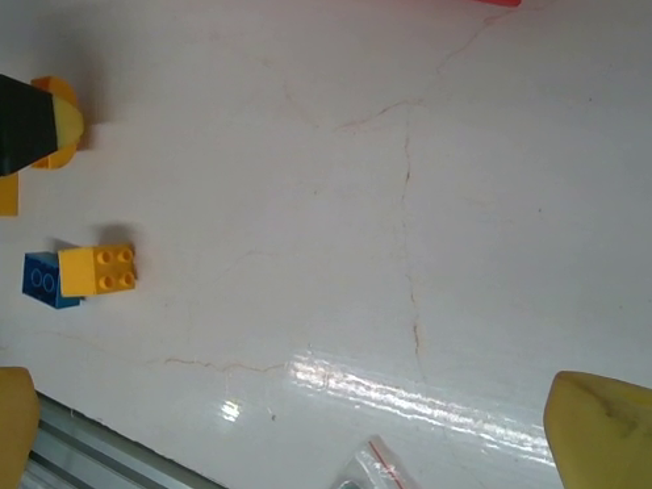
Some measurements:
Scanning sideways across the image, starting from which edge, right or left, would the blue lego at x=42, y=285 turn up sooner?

left

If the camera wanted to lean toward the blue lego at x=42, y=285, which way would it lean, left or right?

left

